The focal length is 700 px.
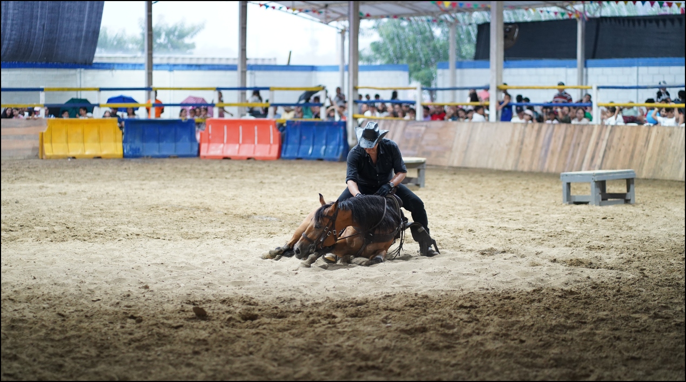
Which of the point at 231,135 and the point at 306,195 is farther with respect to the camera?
the point at 231,135

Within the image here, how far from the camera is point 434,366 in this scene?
12.6ft

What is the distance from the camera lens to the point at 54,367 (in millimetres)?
3760

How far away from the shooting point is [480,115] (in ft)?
56.0

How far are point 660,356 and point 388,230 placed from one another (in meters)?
2.83

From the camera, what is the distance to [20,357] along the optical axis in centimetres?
389

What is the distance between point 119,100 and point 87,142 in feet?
29.9

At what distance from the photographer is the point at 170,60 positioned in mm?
42125

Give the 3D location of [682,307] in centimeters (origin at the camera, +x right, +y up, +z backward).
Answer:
(246, -84, -505)

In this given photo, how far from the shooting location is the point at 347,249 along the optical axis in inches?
251

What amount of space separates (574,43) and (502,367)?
25.6 m

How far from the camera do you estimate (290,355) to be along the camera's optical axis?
13.0 ft

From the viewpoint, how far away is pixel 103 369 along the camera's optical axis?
3.73 m

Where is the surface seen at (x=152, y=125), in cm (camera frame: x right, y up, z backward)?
(-510, 175, -1869)

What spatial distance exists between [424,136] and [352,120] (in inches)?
98.6

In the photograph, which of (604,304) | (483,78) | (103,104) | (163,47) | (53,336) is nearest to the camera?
(53,336)

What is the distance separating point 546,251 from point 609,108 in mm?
11512

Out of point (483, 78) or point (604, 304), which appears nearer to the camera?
point (604, 304)

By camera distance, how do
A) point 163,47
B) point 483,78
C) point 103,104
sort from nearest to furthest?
point 103,104 → point 483,78 → point 163,47

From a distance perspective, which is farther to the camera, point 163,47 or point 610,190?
point 163,47

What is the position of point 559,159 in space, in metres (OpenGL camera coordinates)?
(4.62, 0.68, -14.90)

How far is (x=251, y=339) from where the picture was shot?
4.27m

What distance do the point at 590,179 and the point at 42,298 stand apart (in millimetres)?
7882
